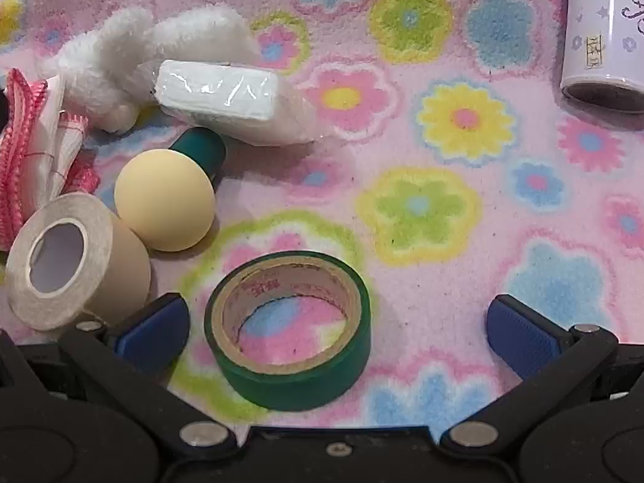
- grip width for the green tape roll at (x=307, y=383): 1.9in
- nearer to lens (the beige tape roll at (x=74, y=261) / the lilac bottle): The beige tape roll
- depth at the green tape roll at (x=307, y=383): 4.5in
